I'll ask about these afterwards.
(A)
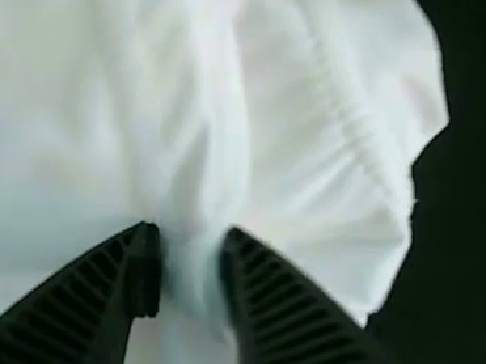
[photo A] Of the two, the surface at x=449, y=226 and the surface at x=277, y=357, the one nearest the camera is the surface at x=277, y=357.
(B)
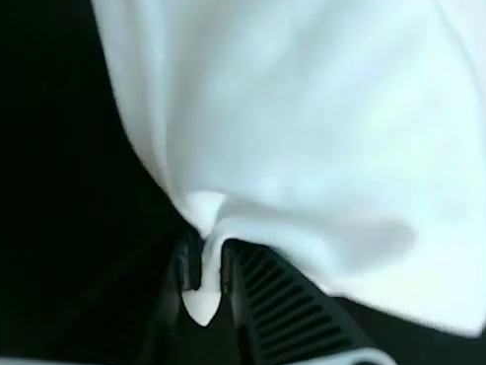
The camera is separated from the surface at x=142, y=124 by 12.7 cm.
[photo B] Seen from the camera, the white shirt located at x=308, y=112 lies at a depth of 12.3 cm.
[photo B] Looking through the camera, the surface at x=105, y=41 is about 11.7 cm away.
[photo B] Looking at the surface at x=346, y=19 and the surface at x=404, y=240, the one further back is the surface at x=404, y=240.
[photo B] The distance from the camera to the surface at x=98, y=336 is 8.7 cm.
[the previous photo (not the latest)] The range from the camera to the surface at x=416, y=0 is 19.9 cm.
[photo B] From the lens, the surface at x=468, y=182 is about 13.3 cm away.
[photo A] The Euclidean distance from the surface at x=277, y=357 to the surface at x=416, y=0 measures 14.7 cm.
